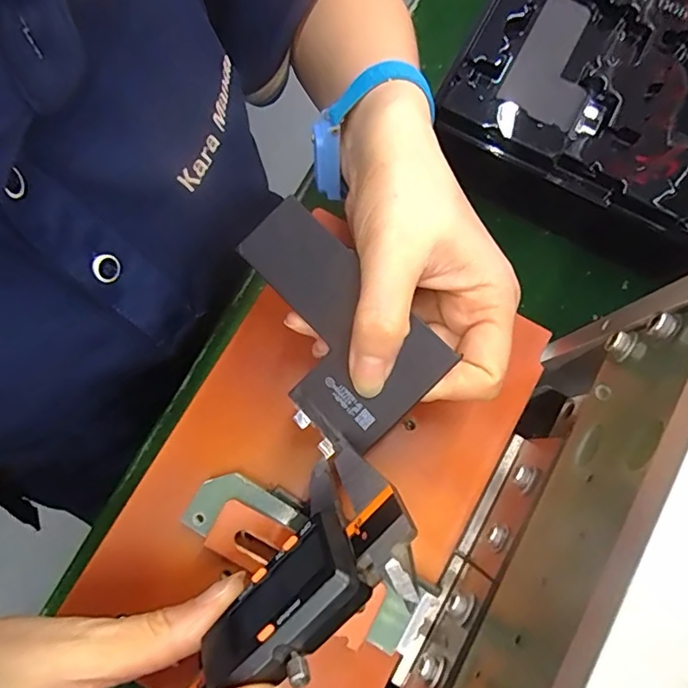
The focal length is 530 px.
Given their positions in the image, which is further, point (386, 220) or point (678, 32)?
point (678, 32)

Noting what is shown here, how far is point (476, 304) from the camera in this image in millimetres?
206

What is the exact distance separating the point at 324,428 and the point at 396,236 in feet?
0.25

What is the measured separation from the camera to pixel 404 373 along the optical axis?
0.663 feet

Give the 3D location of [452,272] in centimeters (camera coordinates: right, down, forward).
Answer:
(4.2, -2.8, 20.6)

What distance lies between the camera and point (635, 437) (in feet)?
0.50

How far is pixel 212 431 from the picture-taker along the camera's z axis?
0.26 meters

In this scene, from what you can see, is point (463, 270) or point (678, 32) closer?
point (463, 270)

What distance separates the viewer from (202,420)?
0.26 meters

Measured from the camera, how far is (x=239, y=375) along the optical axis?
0.26 m

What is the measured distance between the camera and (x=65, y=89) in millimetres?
166

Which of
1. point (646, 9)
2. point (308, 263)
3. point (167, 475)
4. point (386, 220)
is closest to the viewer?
point (386, 220)

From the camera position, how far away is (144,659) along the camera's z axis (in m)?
0.17

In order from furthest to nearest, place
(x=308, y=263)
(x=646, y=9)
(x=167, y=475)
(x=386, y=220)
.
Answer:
(x=646, y=9), (x=167, y=475), (x=308, y=263), (x=386, y=220)

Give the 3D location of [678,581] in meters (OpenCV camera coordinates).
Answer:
(0.073, 0.052, 0.115)

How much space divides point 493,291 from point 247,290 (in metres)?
0.22

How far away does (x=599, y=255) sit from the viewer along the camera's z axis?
1.271 ft

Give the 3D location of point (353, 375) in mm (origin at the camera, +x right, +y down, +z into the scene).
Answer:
(4, 12, 198)

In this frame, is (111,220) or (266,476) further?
(266,476)

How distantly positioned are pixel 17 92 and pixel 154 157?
0.06 m

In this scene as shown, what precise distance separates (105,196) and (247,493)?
138mm

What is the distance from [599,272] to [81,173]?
1.125 ft

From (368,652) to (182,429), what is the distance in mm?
129
